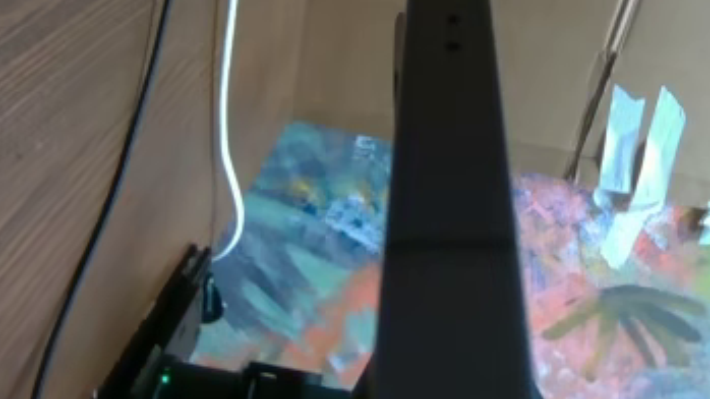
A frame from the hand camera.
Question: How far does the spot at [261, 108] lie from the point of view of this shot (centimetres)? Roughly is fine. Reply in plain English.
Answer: The estimated depth of the spot at [261, 108] from the camera is 80 centimetres.

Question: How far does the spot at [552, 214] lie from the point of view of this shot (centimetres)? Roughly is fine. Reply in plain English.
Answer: The depth of the spot at [552, 214] is 106 centimetres.

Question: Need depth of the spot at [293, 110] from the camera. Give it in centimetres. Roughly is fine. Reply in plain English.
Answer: The spot at [293, 110] appears at a camera distance of 100 centimetres.

